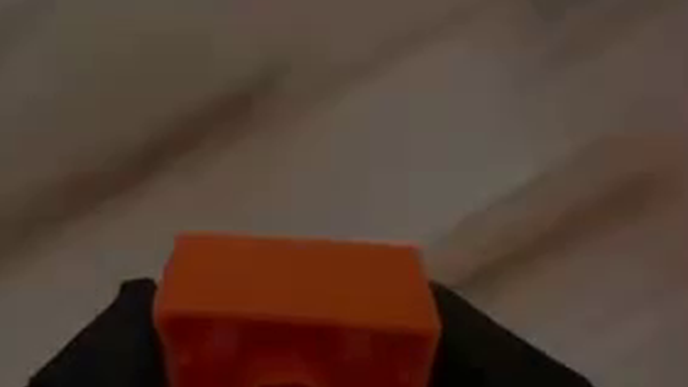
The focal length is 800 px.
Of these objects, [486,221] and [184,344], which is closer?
[184,344]

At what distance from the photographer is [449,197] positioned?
19.2 centimetres

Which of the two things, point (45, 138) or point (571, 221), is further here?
point (571, 221)

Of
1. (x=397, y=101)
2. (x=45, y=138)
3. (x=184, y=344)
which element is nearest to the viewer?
(x=184, y=344)

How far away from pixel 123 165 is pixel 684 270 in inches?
5.52

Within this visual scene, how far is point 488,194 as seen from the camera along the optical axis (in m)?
0.194

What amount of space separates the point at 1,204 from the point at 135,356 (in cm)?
10.2

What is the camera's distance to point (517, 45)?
0.190 meters

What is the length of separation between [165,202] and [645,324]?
12.3cm

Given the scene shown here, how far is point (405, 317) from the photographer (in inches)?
3.37

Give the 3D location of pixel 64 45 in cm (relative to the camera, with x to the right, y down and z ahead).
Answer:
(-6.0, -3.2, 16.3)

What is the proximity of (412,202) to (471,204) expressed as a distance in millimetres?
14

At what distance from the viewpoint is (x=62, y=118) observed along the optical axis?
0.542 ft

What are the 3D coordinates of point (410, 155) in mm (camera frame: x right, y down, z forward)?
(14, -9, 188)

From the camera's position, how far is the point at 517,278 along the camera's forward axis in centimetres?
20.0

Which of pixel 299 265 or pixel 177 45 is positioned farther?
pixel 177 45

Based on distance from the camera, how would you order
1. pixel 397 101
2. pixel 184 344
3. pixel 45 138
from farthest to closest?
pixel 397 101
pixel 45 138
pixel 184 344

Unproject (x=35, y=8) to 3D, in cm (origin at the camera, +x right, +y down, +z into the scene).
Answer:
(-6.5, -3.9, 16.0)

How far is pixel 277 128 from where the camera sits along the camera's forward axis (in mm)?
178

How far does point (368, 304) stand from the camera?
0.286ft

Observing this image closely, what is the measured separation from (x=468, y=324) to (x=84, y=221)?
10.3cm

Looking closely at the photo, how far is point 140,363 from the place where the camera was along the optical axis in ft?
0.250

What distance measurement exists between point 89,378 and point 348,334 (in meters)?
0.027
